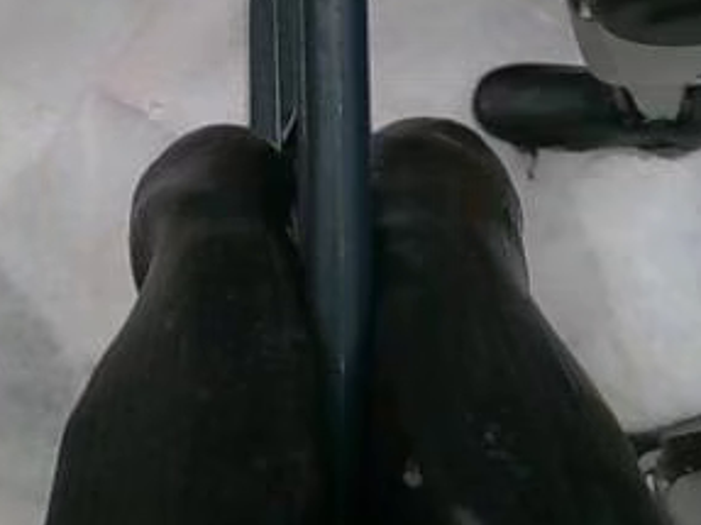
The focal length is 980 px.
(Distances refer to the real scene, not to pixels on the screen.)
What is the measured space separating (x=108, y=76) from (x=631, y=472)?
828mm

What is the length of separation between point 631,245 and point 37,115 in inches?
20.18

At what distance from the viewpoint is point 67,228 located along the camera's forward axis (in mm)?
838

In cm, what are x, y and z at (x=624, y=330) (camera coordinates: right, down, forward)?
(21.0, 5.0, 79.9)

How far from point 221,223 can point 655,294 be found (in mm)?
765

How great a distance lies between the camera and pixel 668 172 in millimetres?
801

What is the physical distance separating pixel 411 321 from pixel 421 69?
79.0cm

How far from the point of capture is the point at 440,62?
83.6 centimetres

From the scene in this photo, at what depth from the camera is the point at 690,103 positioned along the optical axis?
2.467 feet

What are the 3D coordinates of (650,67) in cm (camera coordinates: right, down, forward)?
(15.1, -10.0, 50.5)

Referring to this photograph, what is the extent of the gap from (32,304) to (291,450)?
824mm

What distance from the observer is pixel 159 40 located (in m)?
0.838

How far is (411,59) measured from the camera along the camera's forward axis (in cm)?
83.8

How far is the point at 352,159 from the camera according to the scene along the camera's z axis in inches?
2.94

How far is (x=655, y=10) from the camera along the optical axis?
17.64 inches

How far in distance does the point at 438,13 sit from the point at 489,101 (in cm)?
11.1

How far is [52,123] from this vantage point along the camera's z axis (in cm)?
84.3

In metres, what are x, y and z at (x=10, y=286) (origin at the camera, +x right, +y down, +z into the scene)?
(-0.298, 0.022, 0.839)
